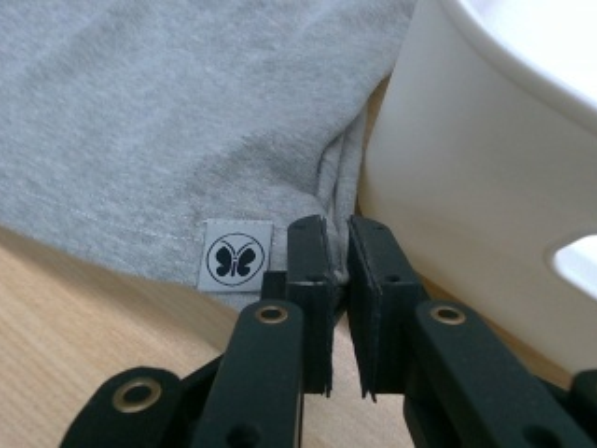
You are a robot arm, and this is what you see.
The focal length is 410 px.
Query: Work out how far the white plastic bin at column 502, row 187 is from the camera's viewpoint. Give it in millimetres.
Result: 114
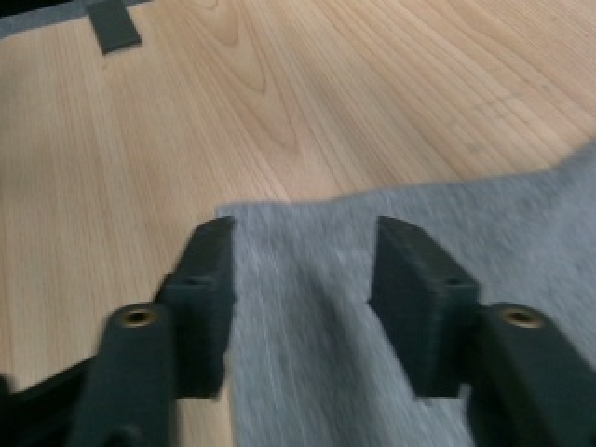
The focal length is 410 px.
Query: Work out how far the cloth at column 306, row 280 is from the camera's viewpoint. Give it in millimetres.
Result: 141
